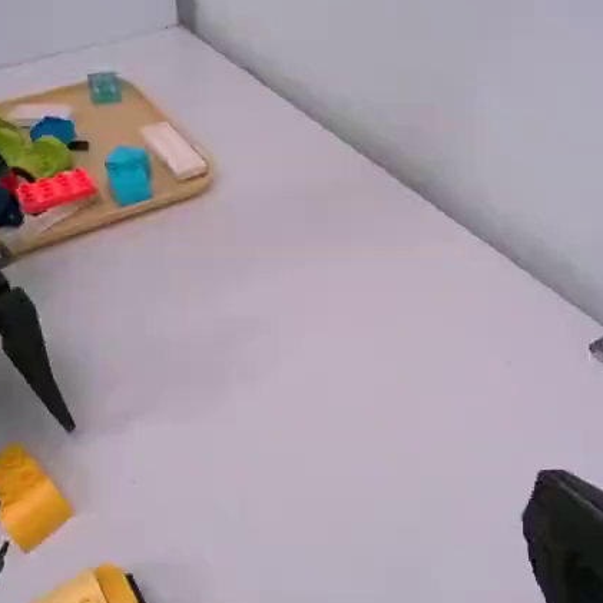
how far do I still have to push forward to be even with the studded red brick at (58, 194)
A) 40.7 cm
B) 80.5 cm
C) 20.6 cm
A
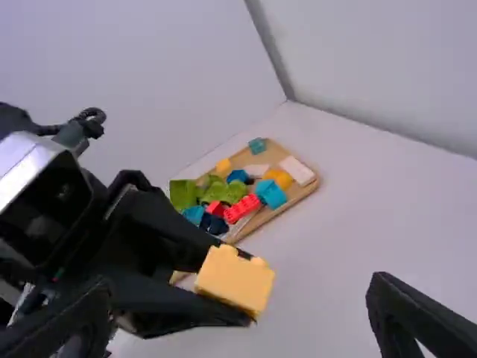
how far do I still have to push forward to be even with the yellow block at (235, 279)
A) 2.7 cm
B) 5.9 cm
A
